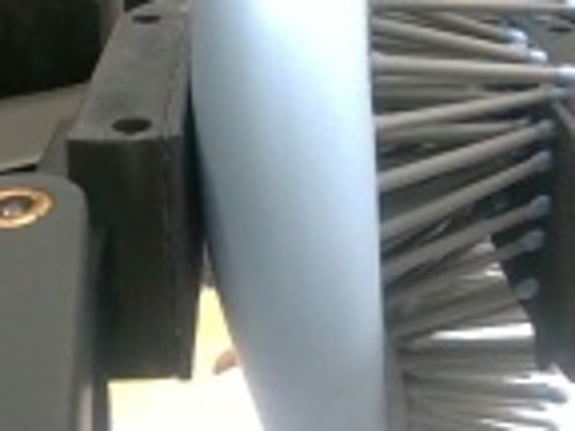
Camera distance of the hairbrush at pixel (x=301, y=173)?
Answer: 79 mm.
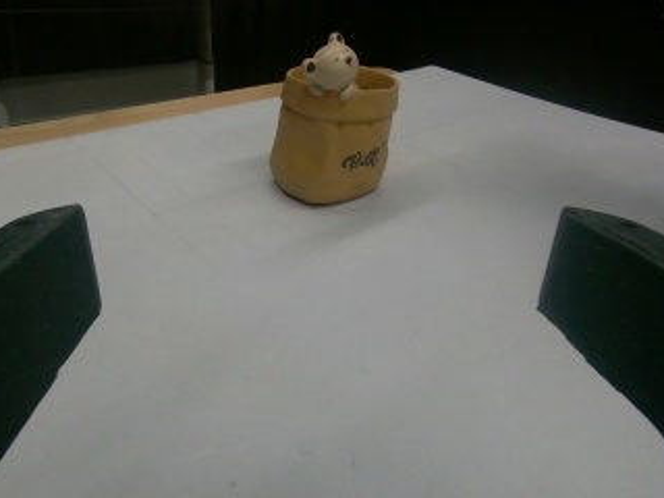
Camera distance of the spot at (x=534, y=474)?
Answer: 169 mm.
